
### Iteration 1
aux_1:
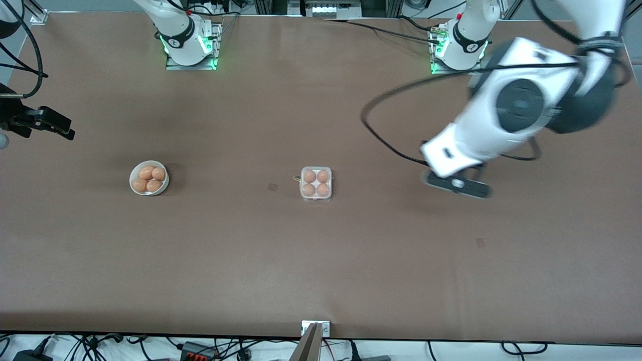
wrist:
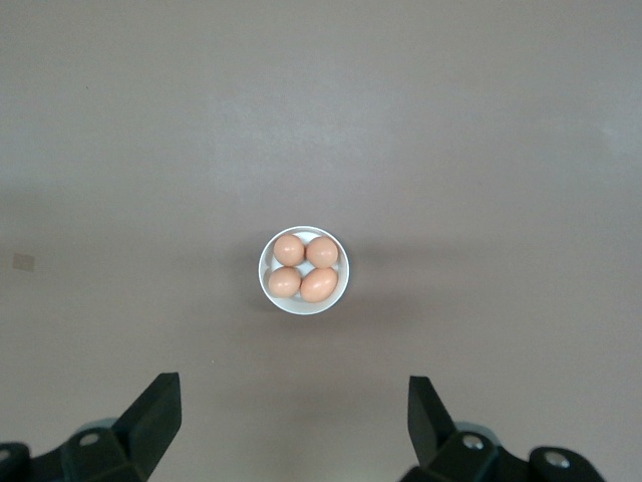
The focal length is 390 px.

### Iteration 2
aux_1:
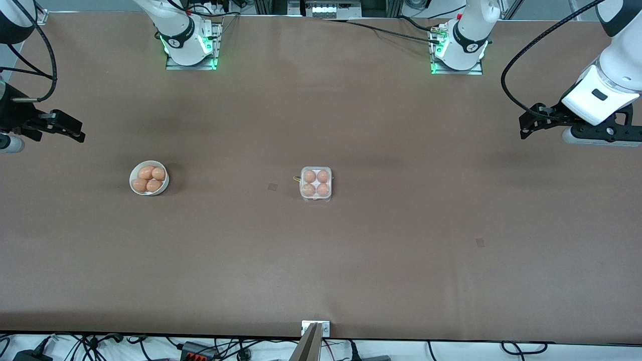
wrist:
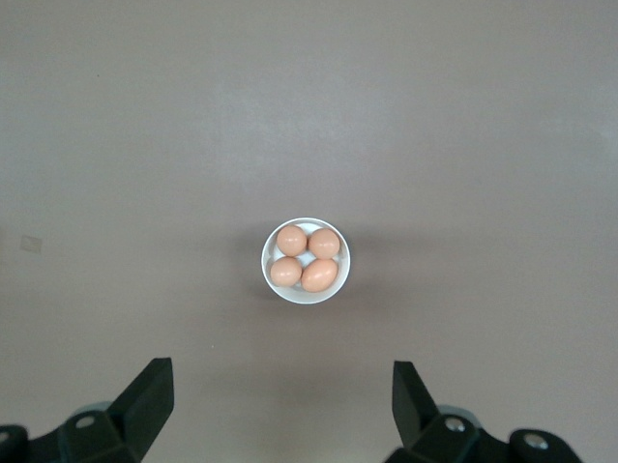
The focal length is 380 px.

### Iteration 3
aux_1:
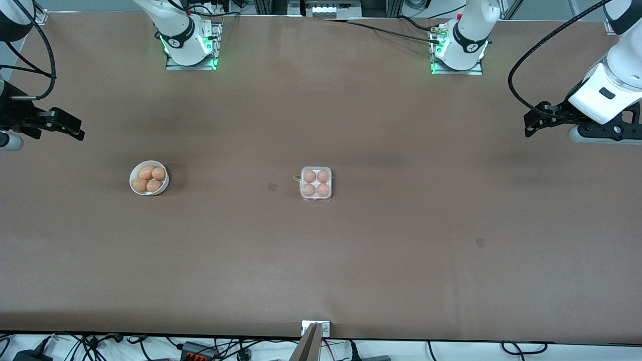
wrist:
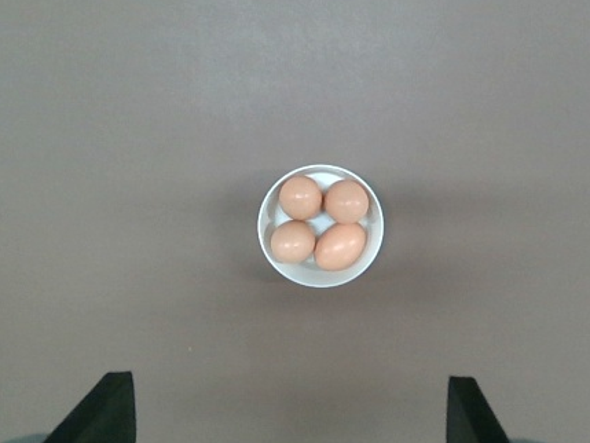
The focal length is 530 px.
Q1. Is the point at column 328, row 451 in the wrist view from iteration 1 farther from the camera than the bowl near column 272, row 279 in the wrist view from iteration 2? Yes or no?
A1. yes

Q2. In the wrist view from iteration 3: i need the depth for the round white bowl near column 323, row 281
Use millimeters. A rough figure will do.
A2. 524 mm

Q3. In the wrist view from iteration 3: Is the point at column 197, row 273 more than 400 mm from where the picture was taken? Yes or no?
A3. yes

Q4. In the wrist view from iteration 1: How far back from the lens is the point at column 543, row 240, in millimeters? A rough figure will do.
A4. 562 mm

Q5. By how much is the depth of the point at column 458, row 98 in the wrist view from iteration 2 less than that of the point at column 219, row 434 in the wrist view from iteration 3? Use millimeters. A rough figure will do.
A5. 89 mm

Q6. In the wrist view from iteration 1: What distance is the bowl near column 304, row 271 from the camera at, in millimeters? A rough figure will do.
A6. 538 mm

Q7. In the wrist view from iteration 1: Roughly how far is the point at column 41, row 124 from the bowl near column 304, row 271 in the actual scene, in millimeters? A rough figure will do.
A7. 411 mm

